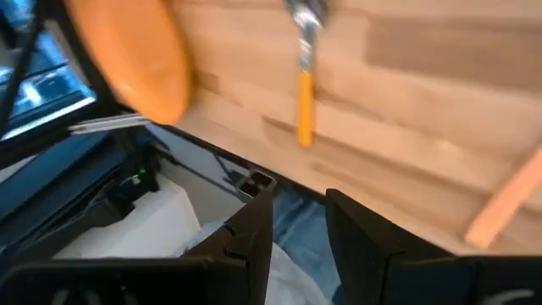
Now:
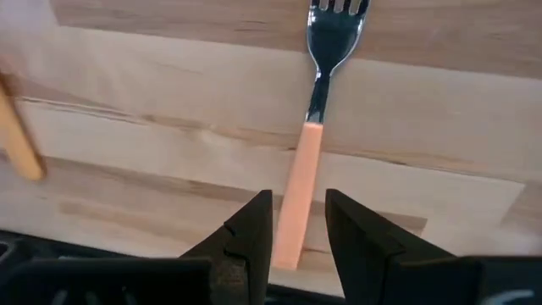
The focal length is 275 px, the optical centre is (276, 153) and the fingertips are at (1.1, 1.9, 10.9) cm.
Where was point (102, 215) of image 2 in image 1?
[336, 175]
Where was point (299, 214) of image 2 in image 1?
[502, 210]
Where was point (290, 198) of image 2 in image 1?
[500, 199]
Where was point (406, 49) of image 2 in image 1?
out of view
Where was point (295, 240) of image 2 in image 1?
[491, 226]
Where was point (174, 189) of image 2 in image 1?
[397, 169]
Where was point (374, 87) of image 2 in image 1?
out of view
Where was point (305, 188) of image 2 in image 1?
[515, 193]
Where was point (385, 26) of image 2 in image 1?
out of view
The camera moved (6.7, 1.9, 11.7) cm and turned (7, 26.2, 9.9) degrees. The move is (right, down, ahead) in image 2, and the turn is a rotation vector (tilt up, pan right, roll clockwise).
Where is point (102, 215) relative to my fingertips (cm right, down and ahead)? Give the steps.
In image 1: (336, 175)
Lens distortion: small
Without the rotation = (336, 175) rotated by (-7, -26.2, -9.9) degrees = (214, 210)
Disparity in x = 214 - 102 = 112 px
Pixels from centre = 214 - 276 = -62 px
Depth = (focal length * move right - pixels from centre * move ahead) / disparity = (275 * 6.7 - (-62) * 11.7) / 112 = (1842.5 - (-725.4)) / 112 = 2567.9 / 112 = 22.9 cm
Right of the camera ~ -14.6 cm
Down from the camera ~ 5.3 cm
Offset = (right, down, depth) - fingertips = (-14.6, 5.3, 22.9) - (1.1, 1.9, 10.9) = (-15.7, 3.4, 12.0) cm
Would closing now pinch that exact spot? no
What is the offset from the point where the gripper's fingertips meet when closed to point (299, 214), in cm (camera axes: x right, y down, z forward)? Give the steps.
In image 1: (502, 210)
Lens distortion: small
Without the rotation = (502, 210) rotated by (-7, -26.2, -9.9) degrees = (351, 207)
Disparity in x = 351 - 299 = 52 px
Pixels from centre = 351 - 276 = 75 px
Depth = (focal length * move right - pixels from centre * move ahead) / disparity = (275 * 6.7 - 75 * 11.7) / 52 = (1842.5 - 877.5) / 52 = 965 / 52 = 18.6 cm
Right of the camera = (x - centre x) * depth / focal length = (299 - 276) * 18.6 / 275 = 1.6 cm
Down from the camera = (y - centre y) * depth / focal length = (214 - 153) * 18.6 / 275 = 4.1 cm
Offset = (right, down, depth) - fingertips = (1.6, 4.1, 18.6) - (1.1, 1.9, 10.9) = (0.5, 2.2, 7.7) cm
Would closing now pinch that exact spot? no
